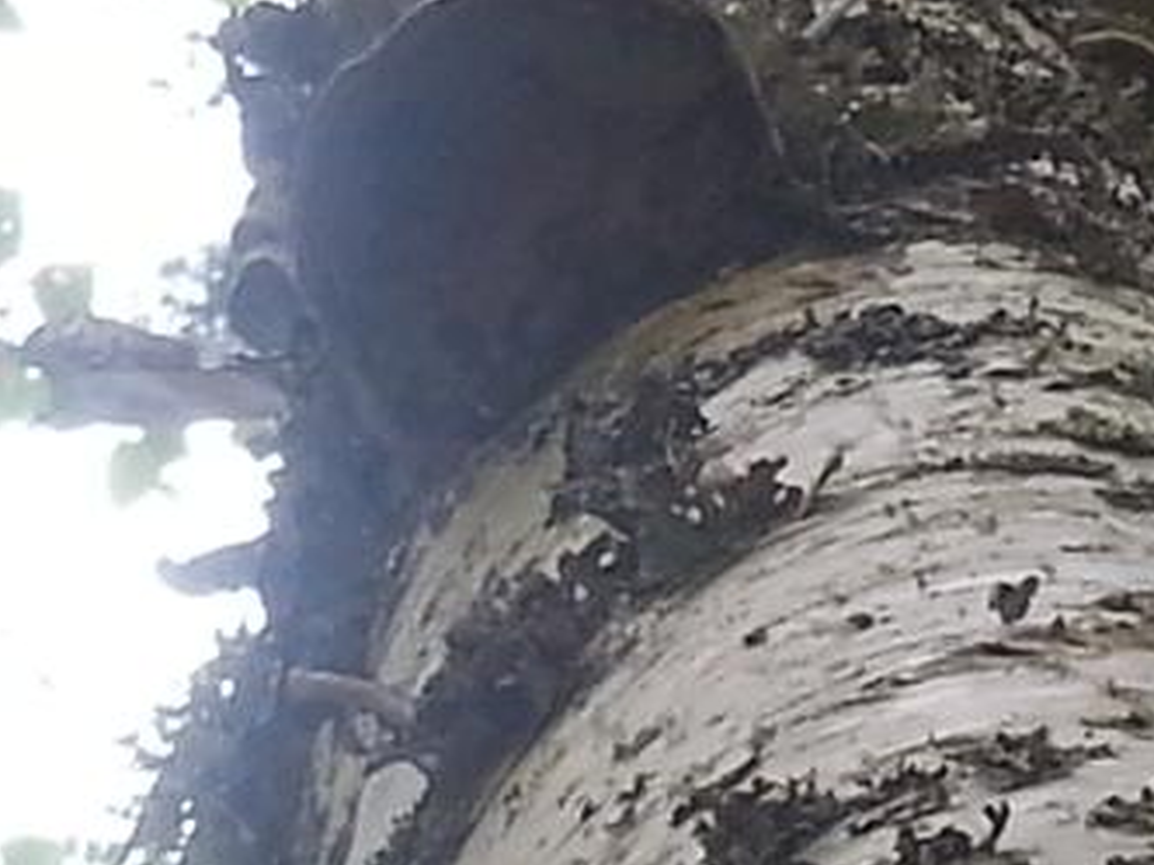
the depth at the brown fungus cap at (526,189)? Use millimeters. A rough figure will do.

1173mm

